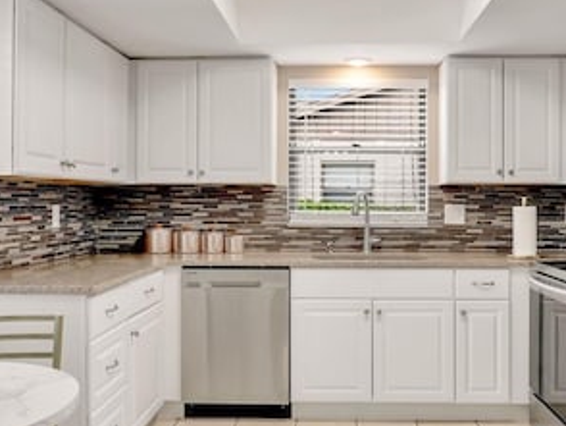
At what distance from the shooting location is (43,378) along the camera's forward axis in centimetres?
187

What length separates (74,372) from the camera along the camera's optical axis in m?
2.76

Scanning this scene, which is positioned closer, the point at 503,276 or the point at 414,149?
the point at 503,276

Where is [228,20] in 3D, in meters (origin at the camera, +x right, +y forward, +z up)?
(-0.27, 3.42, 0.98)

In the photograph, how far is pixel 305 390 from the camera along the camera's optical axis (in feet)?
12.5

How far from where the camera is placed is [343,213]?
447 cm

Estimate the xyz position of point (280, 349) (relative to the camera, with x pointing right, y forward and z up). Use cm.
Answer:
(-1, 381, -76)

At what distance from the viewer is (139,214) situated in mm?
4563

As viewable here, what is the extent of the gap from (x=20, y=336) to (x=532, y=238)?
113 inches

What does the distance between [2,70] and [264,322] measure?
189 cm

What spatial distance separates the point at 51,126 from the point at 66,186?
1070 mm

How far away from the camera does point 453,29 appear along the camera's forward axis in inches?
141

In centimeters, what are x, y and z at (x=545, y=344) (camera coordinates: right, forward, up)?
(133, 335, -66)

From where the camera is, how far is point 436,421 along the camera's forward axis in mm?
3774

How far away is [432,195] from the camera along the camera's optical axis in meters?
4.40

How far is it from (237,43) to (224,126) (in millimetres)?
560

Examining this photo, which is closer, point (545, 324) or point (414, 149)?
point (545, 324)

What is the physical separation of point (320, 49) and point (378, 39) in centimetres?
38

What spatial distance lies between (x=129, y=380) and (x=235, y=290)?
82cm

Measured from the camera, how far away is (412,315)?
12.3ft

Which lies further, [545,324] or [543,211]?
[543,211]
